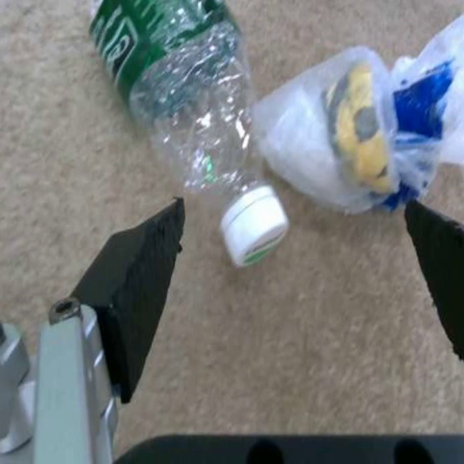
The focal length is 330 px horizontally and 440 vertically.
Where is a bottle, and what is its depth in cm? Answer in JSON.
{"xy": [165, 34], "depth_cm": 17.9}
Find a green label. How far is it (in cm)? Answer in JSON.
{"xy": [147, 15], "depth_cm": 18.3}
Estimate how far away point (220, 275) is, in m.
0.187
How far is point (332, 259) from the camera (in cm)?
20.9
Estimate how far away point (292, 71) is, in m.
0.256
